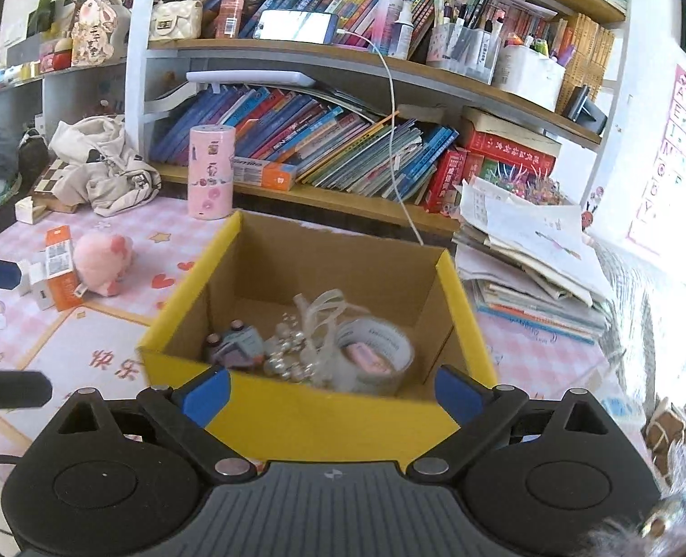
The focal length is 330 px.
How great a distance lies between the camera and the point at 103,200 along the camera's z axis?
0.535m

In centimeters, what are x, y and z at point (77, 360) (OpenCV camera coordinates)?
(-28.8, 8.8, 27.5)

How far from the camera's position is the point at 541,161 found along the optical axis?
0.610 metres

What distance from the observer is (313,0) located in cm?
48.6

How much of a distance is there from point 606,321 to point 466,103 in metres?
0.556

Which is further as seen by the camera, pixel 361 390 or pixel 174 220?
pixel 174 220

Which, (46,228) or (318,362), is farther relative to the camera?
(46,228)

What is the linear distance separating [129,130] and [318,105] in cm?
40.4

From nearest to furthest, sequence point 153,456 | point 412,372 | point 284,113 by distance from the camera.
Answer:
point 153,456, point 412,372, point 284,113

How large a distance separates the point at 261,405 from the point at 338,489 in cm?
16.4

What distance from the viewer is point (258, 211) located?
656mm

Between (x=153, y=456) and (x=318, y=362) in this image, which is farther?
(x=318, y=362)

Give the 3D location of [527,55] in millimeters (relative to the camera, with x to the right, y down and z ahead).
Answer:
(318, -380, 417)

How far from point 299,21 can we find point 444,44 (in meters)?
0.267

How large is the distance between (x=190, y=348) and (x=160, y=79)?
2.195 ft

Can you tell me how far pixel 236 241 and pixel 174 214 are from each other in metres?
0.311

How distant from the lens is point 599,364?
44.3 centimetres

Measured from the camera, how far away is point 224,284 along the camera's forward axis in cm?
34.1

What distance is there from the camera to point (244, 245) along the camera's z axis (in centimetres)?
37.7

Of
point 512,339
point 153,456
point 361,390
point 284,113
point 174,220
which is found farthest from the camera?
point 284,113

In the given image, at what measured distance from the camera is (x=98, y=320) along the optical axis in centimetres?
32.8

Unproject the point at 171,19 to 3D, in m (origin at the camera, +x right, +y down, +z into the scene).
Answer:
(-0.326, -0.510, 0.446)

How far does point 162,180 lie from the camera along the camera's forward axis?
0.635 meters
